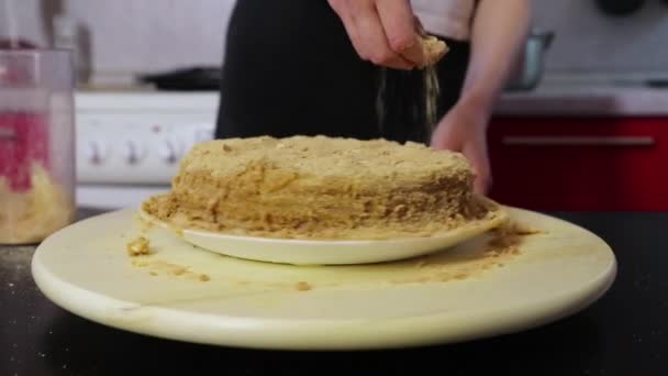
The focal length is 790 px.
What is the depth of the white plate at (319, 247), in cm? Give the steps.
Edges: (180, 238), (507, 219)
Actual span ≈ 26.0 cm
Span in the image = √((507 − 180)² + (238 − 219)²) = 328 px
Distance from the camera = focal length × actual span ÷ span in the image = 790 × 26.0 ÷ 328 = 62.6 cm
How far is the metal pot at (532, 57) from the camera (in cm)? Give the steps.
Edges: (546, 30), (519, 91)
Actual span ≈ 16.0 cm
Span in the image = √((546 − 519)² + (91 − 30)²) = 67 px
Distance from the camera = focal length × actual span ÷ span in the image = 790 × 16.0 ÷ 67 = 188.7 cm
